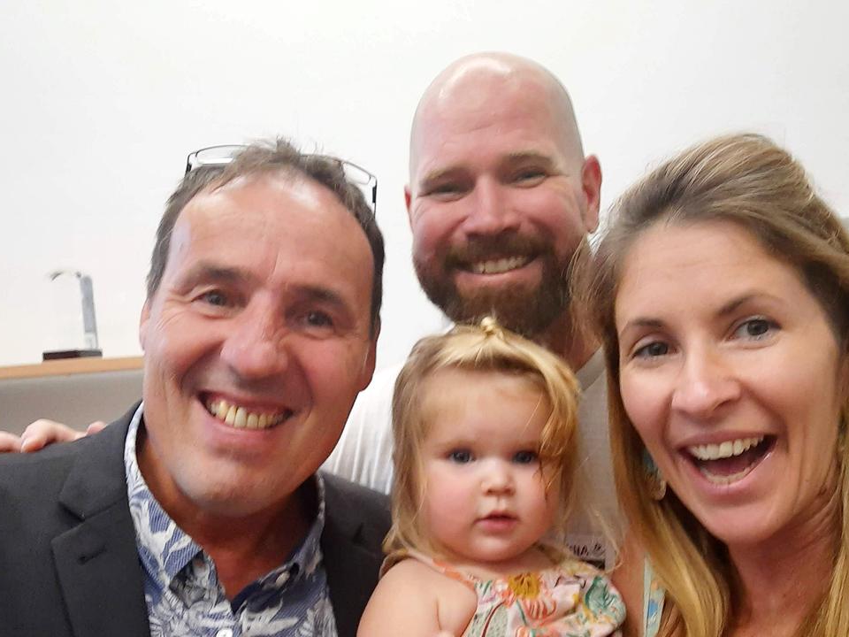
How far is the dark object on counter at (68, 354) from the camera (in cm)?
97.0
